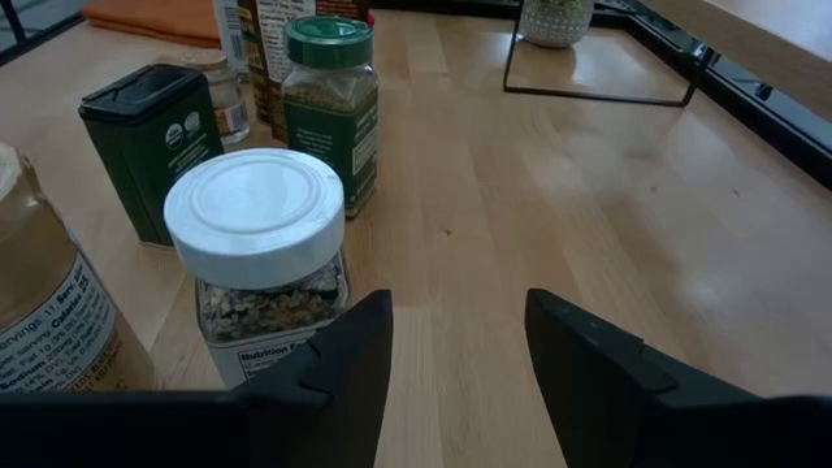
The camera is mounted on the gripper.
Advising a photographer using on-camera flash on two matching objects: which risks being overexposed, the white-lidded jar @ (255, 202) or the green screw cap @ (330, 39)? The white-lidded jar
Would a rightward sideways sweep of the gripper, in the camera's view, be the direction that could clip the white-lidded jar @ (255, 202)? No
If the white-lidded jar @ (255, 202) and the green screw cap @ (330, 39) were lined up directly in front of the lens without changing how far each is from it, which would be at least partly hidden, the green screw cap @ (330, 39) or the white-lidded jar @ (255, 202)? The green screw cap
